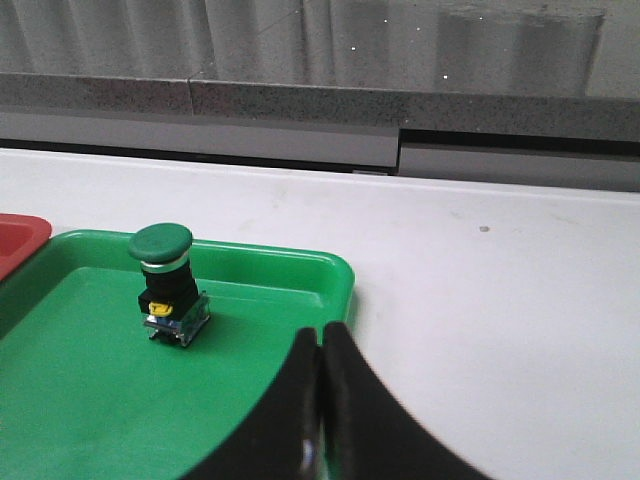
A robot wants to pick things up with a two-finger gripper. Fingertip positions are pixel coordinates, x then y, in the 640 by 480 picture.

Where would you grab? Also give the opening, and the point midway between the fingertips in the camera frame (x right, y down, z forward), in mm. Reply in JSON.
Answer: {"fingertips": [[118, 290], [215, 267]], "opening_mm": 60, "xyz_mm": [-96, 33, 318]}

